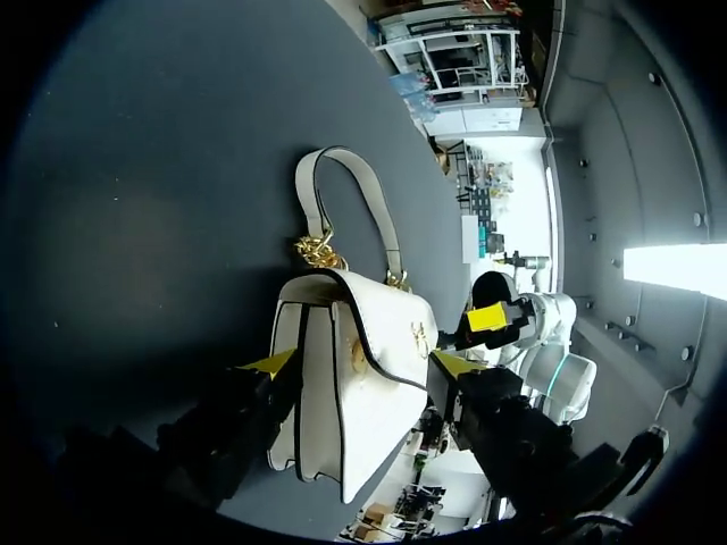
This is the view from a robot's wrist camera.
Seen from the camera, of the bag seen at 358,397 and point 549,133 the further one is point 549,133.
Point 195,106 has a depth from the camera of eight centimetres.
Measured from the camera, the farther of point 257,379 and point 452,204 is point 452,204.
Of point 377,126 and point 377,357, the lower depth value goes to point 377,357.
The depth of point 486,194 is four hundred sixty-eight centimetres.
